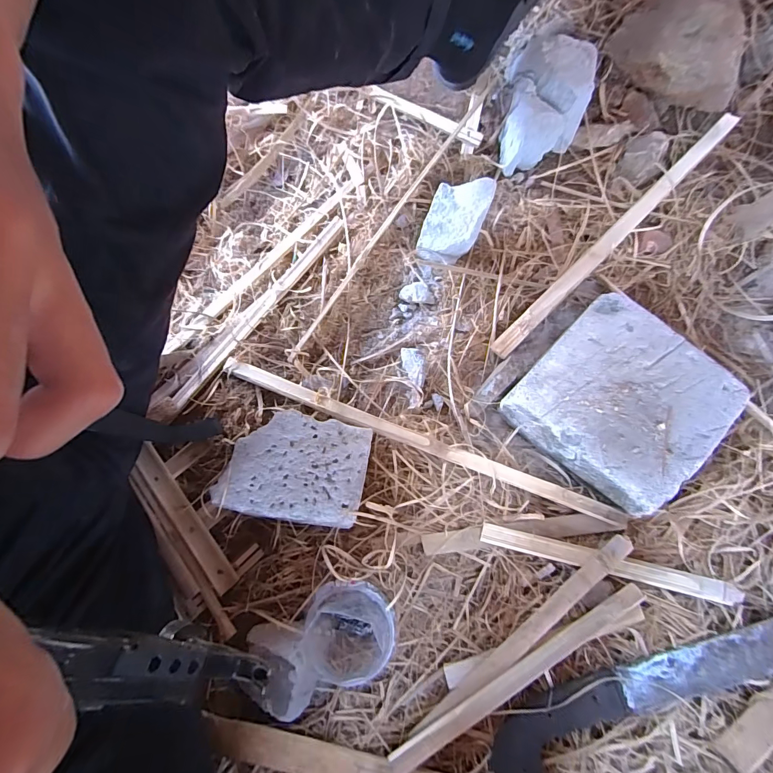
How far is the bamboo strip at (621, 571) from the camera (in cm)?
43.3
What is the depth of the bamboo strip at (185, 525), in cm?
44.3
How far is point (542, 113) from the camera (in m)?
0.554
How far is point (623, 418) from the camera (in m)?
0.444
